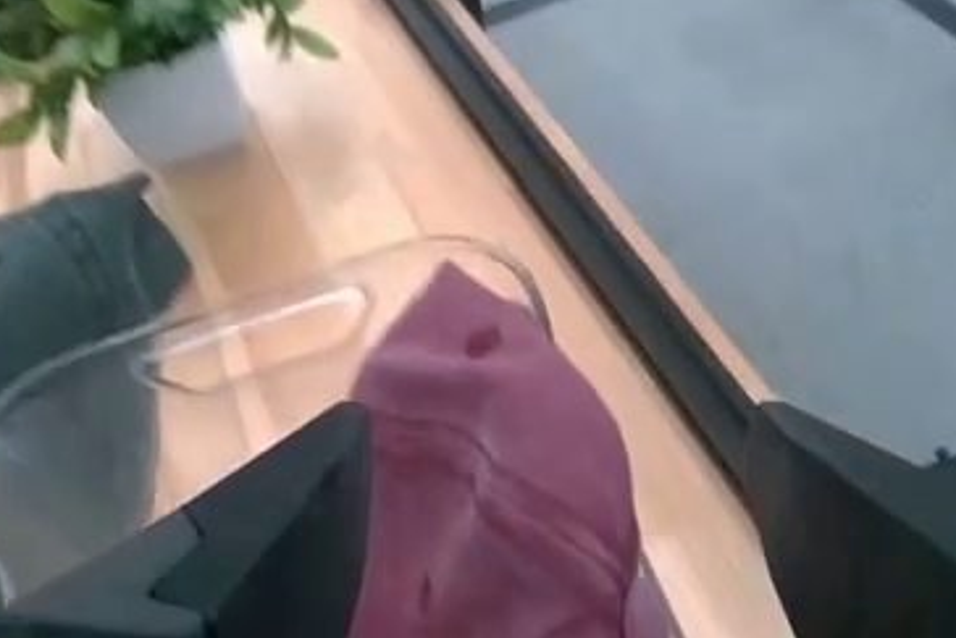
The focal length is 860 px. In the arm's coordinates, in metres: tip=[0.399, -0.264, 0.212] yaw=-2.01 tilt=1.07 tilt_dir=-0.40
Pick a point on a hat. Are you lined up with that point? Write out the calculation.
Hat: at (484, 500)
Going straight down, the gripper lands at: (552, 630)
Gap right in the image ≈ -0.012 m
Gap up in the image ≈ 0.024 m
Image right, in the arm's axes = (cos(yaw), sin(yaw)) = (cos(-2.01), sin(-2.01)) = (-0.425, -0.905)
Image up, in the arm's axes = (-sin(yaw), cos(yaw)) = (0.905, -0.425)
Move = gap right × image right + gap up × image up = -0.012 × (-0.425, -0.905) + 0.024 × (0.905, -0.425) = (0.027, 0.001) m
Goal = tip + move = (0.399, -0.264) + (0.027, 0.001) = (0.426, -0.263) m
Length of the move = √(0.027² + 0.001²) = 0.027 m
Lined up (within 0.02 m)? 0.027 ≥ 0.02, so no
